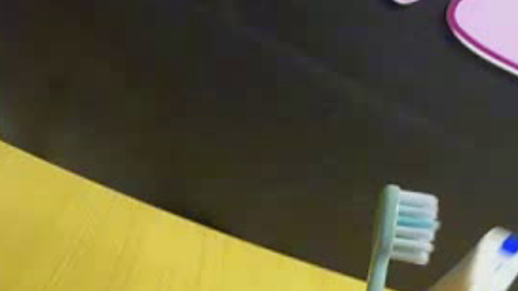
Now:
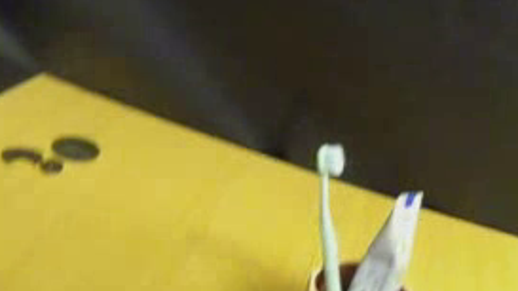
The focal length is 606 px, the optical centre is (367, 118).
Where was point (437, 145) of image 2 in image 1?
[204, 148]
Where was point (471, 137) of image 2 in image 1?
[242, 145]
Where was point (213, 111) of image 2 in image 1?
out of view
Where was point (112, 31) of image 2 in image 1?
out of view
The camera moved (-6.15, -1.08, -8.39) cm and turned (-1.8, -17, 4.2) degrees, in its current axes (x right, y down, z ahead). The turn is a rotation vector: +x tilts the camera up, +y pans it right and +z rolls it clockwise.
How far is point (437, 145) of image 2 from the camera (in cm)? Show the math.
Match in image 1: (204, 148)
Lens distortion: too large to triangulate
Depth by eye ≈ 67.5 cm
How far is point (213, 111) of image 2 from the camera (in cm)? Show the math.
Match in image 1: out of view, so can't triangulate
Depth by eye ≈ 69.8 cm
